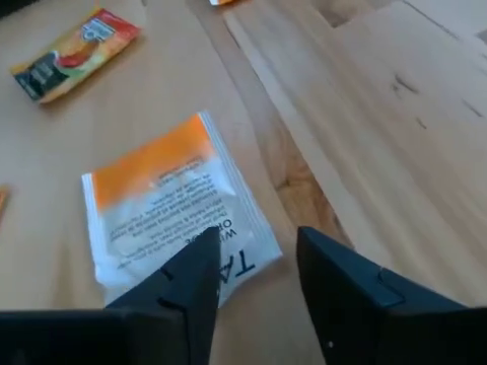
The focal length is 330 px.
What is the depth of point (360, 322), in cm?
6.6
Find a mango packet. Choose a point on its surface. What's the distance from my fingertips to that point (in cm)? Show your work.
Where the fingertips would meet: at (265, 239), depth ≈ 10.9 cm
Mango packet: at (48, 76), depth ≈ 17.9 cm
Ahead = object depth - fingertip depth = 17.9 - 10.9 = 7.0 cm
Right of the fingertips ≈ -11.2 cm
Down from the fingertips ≈ -7.7 cm
Straight-line distance = sqrt(ahead^2 + right^2 + down^2) = sqrt(7.0^2 + (-11.2)^2 + (-7.7)^2) = 15.3 cm
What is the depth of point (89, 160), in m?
0.141
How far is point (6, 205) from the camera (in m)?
0.142
